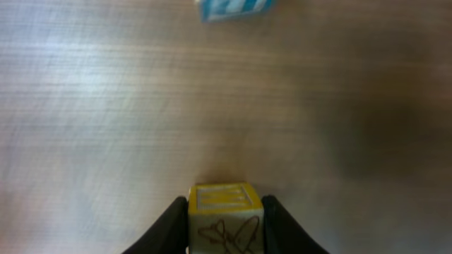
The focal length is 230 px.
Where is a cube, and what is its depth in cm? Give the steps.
Position in the image: (224, 204)
Edges: (188, 218), (263, 218)
Size in the image = 263 − 188 = 75 px
Real size ≈ 2.6 cm
Depth = focal length × real size / size in the image = 230 × 2.6 / 75 = 8.0 cm
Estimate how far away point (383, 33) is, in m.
0.105
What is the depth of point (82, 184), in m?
0.112
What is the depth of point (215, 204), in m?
0.086
